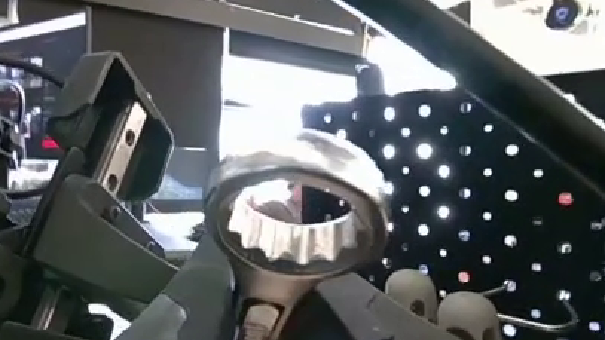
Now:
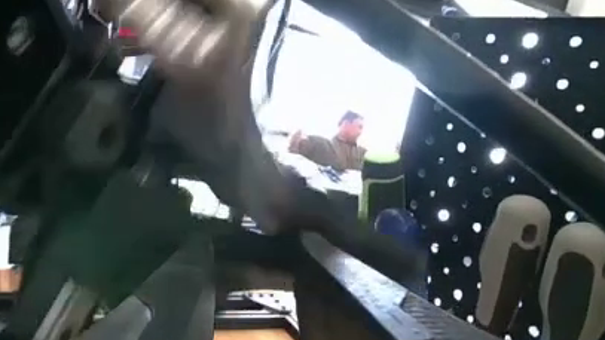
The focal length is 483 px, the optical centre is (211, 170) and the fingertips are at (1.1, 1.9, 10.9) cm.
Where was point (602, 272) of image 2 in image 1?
out of view
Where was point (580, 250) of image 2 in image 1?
[460, 323]
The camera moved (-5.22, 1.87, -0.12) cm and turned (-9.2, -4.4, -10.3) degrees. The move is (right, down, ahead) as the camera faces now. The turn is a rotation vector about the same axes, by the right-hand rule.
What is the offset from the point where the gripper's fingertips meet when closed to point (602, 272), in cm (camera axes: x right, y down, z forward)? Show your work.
Same point in image 1: out of view, so can't triangulate
Estimated depth ~ 22.4 cm
Right of the camera ~ 18.4 cm
Down from the camera ~ 4.8 cm
Offset = (right, down, depth) - fingertips = (18.4, 4.8, 22.4) - (1.1, 1.9, 10.9) = (17.3, 2.9, 11.5) cm
Between the fingers? no
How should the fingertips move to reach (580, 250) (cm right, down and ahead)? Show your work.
Same point in image 1: (460, 323)
Lens distortion: small
With the camera's turn undone = (460, 323) rotated by (9.2, 4.4, 10.3) degrees = (471, 290)
Parallax in x = 471 - 580 = -109 px
Pixels from centre = 471 - 211 = 260 px
Depth = (focal length * move right - pixels from centre * move ahead) / parallax = (483 * (-5.22) - 260 * (-0.12)) / (-109) = (-2521.26 - (-31.2)) / (-109) = -2490.06 / (-109) = 22.8 cm
Right of the camera ~ 17.6 cm
Down from the camera ~ 3.8 cm
Offset = (right, down, depth) - fingertips = (17.6, 3.8, 22.8) - (1.1, 1.9, 10.9) = (16.5, 1.9, 11.9) cm
Between the fingers? no
